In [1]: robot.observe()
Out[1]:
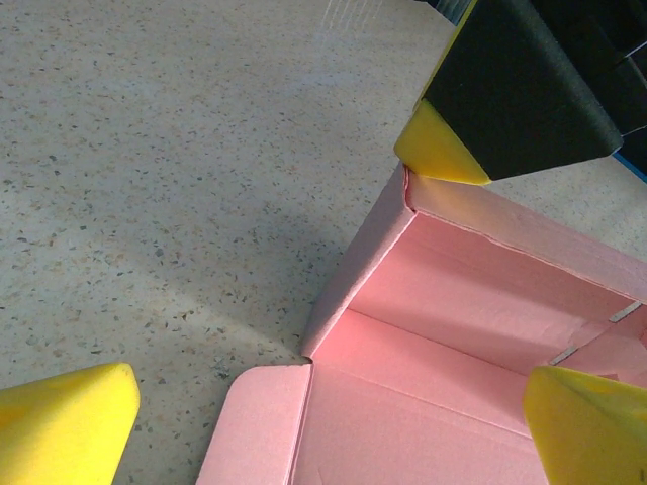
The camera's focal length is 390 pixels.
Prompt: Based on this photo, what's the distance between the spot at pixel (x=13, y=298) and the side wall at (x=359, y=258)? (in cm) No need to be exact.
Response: 15

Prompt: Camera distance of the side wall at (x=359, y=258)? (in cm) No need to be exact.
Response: 17

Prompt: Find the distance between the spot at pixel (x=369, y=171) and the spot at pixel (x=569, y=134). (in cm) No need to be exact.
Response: 22

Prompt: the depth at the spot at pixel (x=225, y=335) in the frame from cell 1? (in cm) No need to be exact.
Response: 19

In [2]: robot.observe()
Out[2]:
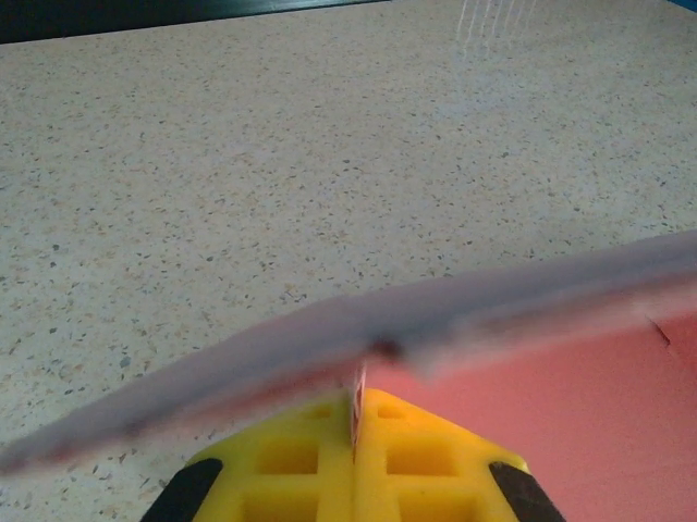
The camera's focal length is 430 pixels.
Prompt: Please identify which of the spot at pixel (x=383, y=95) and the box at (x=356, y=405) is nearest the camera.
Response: box at (x=356, y=405)

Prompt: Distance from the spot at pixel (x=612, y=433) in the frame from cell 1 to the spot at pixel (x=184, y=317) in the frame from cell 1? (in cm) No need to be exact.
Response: 17

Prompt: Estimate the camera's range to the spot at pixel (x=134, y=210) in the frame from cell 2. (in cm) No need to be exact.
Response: 24

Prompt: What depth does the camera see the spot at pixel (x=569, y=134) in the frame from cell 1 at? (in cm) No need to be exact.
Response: 11

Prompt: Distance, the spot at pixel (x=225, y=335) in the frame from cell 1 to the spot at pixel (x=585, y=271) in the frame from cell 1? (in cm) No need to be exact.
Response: 16

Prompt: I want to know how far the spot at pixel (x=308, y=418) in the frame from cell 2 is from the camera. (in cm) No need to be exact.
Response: 8

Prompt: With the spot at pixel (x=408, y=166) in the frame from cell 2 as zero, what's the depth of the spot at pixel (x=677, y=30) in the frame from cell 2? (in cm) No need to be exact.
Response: 18

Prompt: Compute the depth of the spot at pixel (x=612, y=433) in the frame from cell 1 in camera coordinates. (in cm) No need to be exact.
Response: 7

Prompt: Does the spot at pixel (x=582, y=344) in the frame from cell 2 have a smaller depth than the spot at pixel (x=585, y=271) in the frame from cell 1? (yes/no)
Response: no

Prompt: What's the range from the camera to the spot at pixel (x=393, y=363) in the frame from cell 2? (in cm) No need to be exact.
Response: 18

